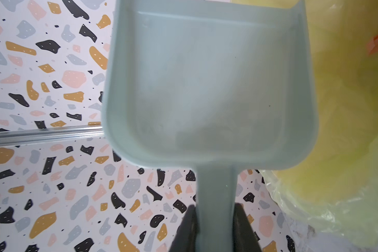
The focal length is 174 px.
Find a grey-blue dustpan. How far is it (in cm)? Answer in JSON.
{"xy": [210, 82], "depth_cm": 12.0}
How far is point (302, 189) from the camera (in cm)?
12.8
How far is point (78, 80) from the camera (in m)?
0.492
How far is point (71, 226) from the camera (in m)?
0.481
